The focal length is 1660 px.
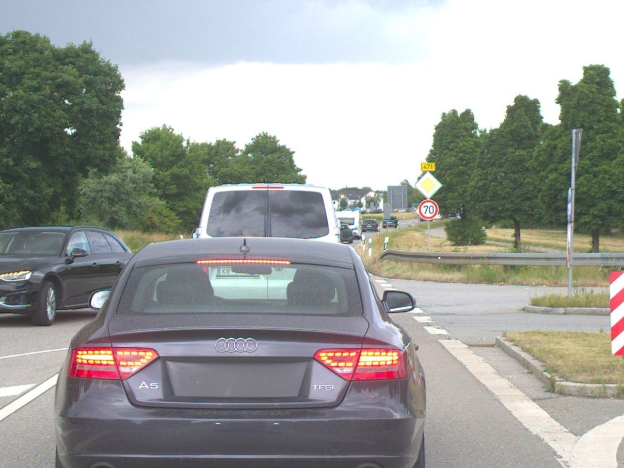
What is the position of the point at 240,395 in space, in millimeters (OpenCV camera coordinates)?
(-320, 717, 7401)

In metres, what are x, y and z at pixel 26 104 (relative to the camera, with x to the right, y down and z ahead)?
(-12.42, -5.62, 72.45)

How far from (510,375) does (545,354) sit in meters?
1.10

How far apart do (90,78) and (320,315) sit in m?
66.9

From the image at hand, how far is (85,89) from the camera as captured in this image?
7352 cm

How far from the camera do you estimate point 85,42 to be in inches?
2968

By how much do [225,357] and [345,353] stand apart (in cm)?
54

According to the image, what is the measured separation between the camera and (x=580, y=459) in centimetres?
1054

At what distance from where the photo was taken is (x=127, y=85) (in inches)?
2979

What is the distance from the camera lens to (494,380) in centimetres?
1556

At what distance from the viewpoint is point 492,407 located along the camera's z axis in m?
13.5

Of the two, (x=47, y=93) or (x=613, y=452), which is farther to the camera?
(x=47, y=93)

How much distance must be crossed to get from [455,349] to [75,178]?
56.5 m

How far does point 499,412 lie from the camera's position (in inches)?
514

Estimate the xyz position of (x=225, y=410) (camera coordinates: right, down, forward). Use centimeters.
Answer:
(-38, 78, 740)

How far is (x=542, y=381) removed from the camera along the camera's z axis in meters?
15.2

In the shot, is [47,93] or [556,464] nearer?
[556,464]

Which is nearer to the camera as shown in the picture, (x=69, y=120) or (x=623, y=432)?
(x=623, y=432)

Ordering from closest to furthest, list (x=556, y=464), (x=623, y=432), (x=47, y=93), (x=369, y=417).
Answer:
1. (x=369, y=417)
2. (x=556, y=464)
3. (x=623, y=432)
4. (x=47, y=93)

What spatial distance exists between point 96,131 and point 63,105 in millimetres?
2474

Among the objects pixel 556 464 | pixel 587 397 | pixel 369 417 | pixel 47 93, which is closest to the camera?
pixel 369 417

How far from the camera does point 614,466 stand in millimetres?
10194

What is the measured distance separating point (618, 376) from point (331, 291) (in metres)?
7.07
